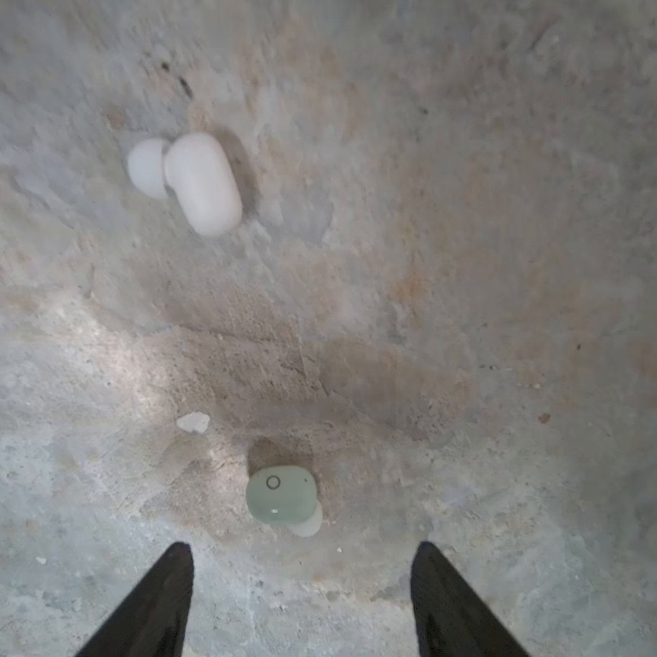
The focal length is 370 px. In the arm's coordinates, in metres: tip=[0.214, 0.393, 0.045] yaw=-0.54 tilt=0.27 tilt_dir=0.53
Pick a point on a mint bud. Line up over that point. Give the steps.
Mint bud: pixel (281, 496)
Spot straight below the gripper: (290, 501)
Error right in the image ~ -0.003 m
Error up in the image ~ 0.001 m
Image right, in the arm's axes = (cos(yaw), sin(yaw)) = (cos(-0.54), sin(-0.54)) = (0.858, -0.514)
Image up, in the arm's axes = (-sin(yaw), cos(yaw)) = (0.514, 0.858)
Move = error right * image right + error up * image up = -0.003 * (0.858, -0.514) + 0.001 * (0.514, 0.858) = (-0.002, 0.002) m
New position = tip + move = (0.214, 0.393) + (-0.002, 0.002) = (0.212, 0.395) m
Length of the move = sqrt((-0.002)**2 + 0.002**2) = 0.003 m
Lined up before the move (within 0.02 m)? 0.003 < 0.02, so yes
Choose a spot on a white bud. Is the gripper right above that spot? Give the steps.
White bud: pixel (200, 181)
Spot straight below the gripper: (290, 501)
Error right in the image ~ -0.022 m
Error up in the image ~ 0.087 m
Image right, in the arm's axes = (cos(yaw), sin(yaw)) = (cos(-0.54), sin(-0.54)) = (0.858, -0.514)
Image up, in the arm's axes = (-sin(yaw), cos(yaw)) = (0.514, 0.858)
Move = error right * image right + error up * image up = -0.022 * (0.858, -0.514) + 0.087 * (0.514, 0.858) = (0.026, 0.086) m
New position = tip + move = (0.214, 0.393) + (0.026, 0.086) = (0.240, 0.479) m
Length of the move = sqrt(0.026**2 + 0.086**2) = 0.090 m
Lined up (within 0.02 m)? 0.090 >= 0.02, so no
